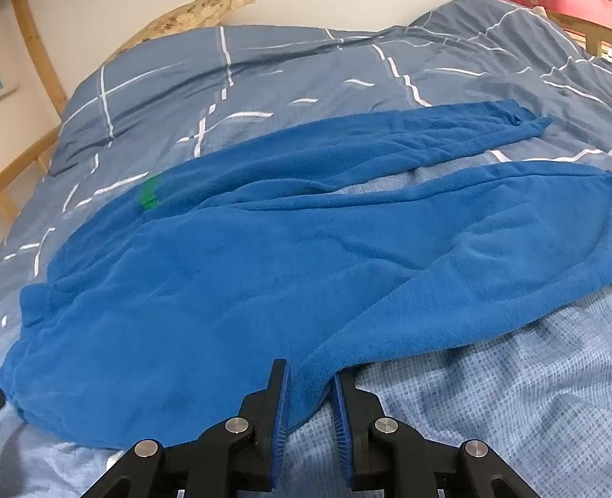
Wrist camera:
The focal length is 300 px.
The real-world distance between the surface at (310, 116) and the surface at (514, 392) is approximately 361 mm.
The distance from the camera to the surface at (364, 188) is 228 mm.
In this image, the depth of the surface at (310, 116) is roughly 361 mm.
